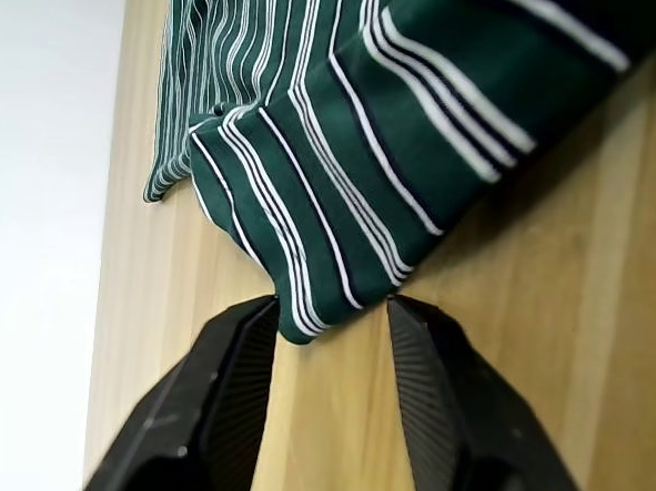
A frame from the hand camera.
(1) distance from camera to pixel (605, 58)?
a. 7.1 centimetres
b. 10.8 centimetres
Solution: a. 7.1 centimetres
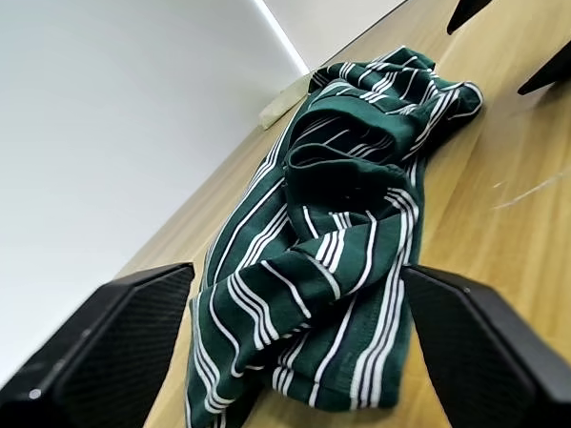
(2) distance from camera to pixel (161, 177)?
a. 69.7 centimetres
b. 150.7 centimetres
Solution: a. 69.7 centimetres
